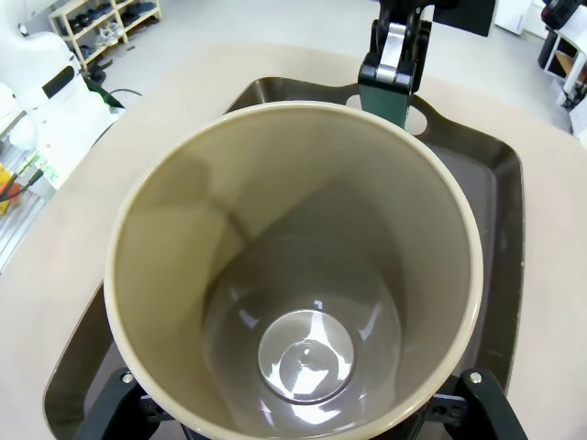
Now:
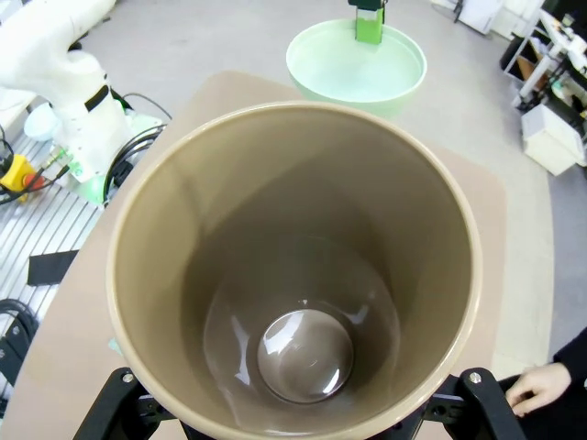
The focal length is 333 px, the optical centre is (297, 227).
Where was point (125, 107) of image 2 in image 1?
[112, 104]
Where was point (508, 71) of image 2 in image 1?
[548, 70]
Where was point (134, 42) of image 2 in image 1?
[158, 67]
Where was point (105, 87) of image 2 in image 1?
[70, 69]
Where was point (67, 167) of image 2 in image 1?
[40, 171]
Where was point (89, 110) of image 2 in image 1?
[49, 96]
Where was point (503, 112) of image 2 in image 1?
[550, 111]
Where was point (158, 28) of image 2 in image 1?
[182, 52]
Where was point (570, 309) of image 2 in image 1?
out of view
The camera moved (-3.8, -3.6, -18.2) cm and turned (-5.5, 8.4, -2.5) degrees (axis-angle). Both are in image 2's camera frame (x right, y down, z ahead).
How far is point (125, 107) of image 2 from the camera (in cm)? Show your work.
Same point in image 1: (112, 104)
Lens distortion: too large to triangulate
Estimated depth: about 67.6 cm
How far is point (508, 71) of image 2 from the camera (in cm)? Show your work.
Same point in image 1: (548, 70)
Lens distortion: too large to triangulate
Estimated depth: about 234.6 cm
